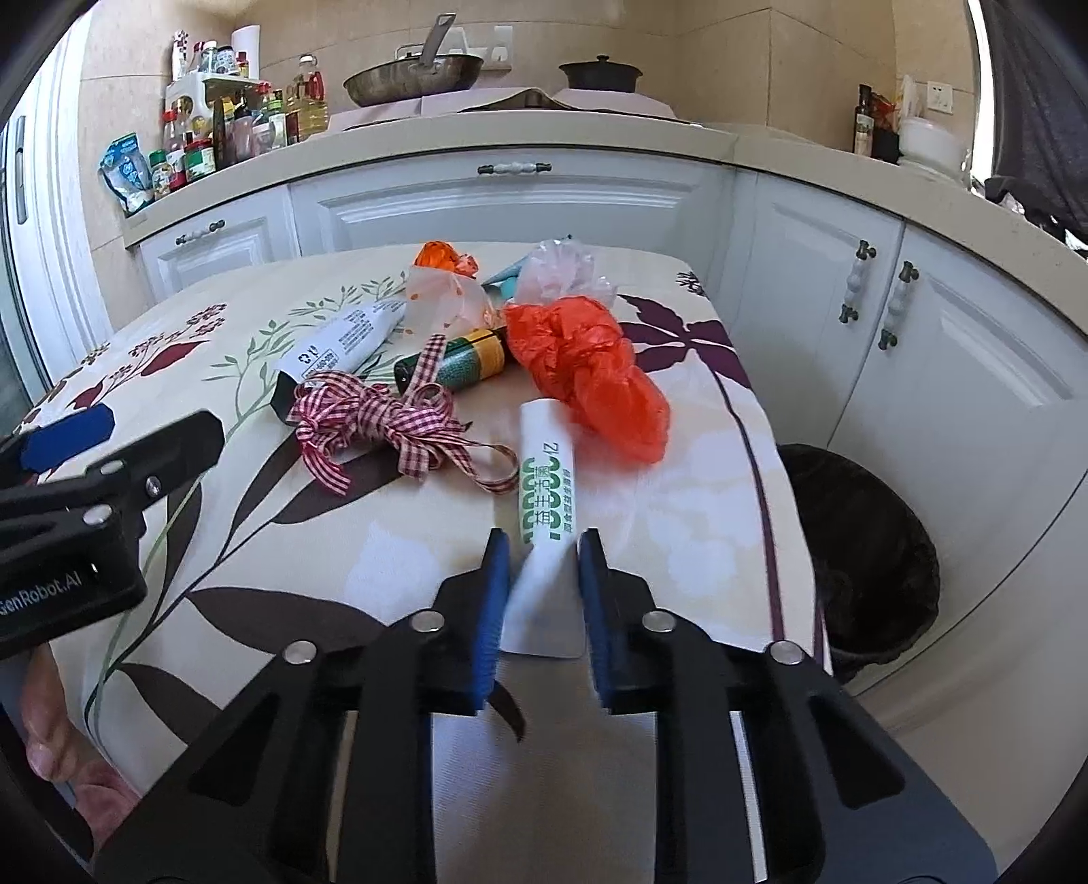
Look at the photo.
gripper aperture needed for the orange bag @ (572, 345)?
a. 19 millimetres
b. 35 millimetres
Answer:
b
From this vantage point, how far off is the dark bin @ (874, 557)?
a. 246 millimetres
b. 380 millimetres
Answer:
b
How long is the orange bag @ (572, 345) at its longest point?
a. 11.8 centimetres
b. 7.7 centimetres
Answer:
b
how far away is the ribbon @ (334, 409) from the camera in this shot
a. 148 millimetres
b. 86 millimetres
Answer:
a
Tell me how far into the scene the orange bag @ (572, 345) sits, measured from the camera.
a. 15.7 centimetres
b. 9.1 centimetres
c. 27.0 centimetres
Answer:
a
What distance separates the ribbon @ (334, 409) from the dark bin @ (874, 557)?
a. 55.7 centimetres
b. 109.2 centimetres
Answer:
a
